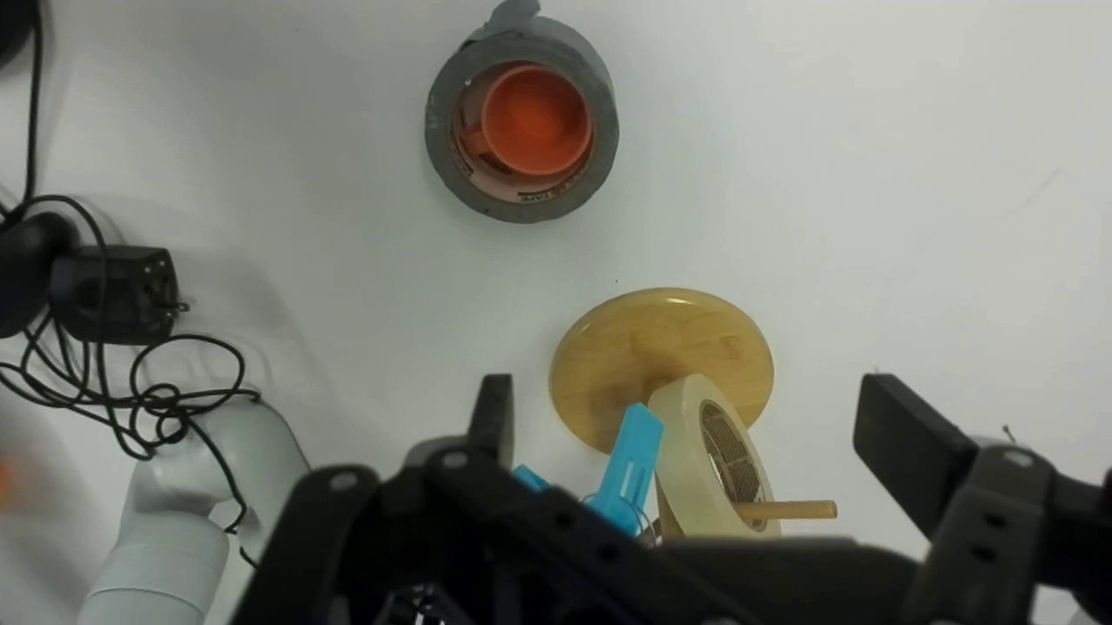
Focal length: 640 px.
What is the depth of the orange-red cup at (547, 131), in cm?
32.3
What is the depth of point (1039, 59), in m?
0.346
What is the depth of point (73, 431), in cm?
55.2
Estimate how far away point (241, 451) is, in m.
0.480
